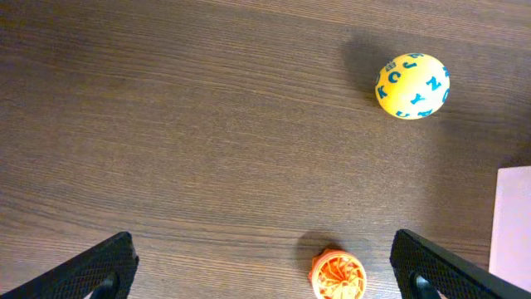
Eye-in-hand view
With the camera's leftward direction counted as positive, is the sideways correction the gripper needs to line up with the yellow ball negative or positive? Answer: negative
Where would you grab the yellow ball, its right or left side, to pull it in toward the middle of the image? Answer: left
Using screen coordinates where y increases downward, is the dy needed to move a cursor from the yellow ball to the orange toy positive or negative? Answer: positive
